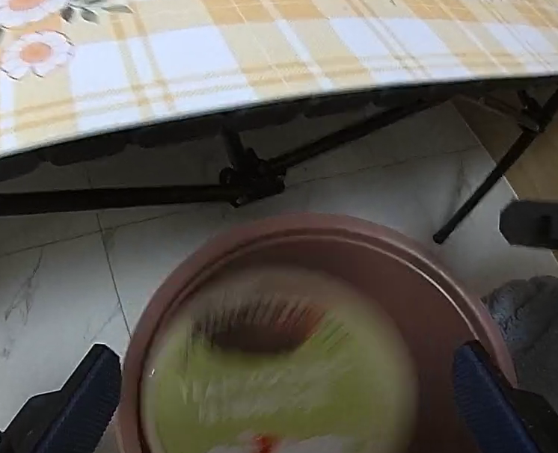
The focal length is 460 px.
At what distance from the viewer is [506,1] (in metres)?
0.25

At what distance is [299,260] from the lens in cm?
33.9

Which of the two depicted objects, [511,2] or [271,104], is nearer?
[271,104]

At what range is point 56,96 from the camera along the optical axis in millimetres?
128

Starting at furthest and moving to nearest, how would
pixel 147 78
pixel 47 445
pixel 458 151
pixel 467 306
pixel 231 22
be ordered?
1. pixel 458 151
2. pixel 467 306
3. pixel 231 22
4. pixel 147 78
5. pixel 47 445

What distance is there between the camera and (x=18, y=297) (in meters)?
0.56

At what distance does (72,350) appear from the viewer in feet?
1.79

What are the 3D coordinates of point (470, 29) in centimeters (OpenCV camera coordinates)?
(10.1, -10.4, 21.2)

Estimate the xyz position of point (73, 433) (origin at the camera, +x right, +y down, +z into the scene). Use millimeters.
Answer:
(-44, 44, 84)

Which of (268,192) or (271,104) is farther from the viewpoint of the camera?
(268,192)

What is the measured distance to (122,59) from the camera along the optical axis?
0.14m

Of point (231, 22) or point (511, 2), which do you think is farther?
point (511, 2)

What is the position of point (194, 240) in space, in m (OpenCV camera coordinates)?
(-0.125, 0.020, 0.672)

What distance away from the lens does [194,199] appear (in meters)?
0.33

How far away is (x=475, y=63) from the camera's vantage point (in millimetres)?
193

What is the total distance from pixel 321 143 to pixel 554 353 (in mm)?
260

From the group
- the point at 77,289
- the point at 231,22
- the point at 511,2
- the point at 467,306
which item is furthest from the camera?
the point at 77,289

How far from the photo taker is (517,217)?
0.17m

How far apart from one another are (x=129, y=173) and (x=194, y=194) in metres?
0.41

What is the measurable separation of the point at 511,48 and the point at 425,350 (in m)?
0.25

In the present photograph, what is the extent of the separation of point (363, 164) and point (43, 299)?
22.87 inches

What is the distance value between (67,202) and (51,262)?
1.315 ft

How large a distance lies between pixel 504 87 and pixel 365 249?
159mm
